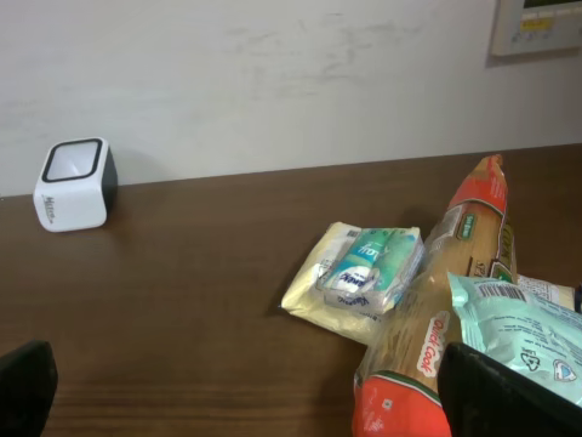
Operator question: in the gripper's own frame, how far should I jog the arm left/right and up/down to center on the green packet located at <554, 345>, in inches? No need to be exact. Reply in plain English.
The sideways and vertical offset from the gripper's axis to the green packet located at <554, 345> is 6 in to the right and 3 in down.
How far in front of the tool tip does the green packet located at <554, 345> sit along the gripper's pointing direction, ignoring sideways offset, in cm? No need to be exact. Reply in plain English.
For the fingertips to be even with the green packet located at <554, 345>, the arm must advance 8 cm.
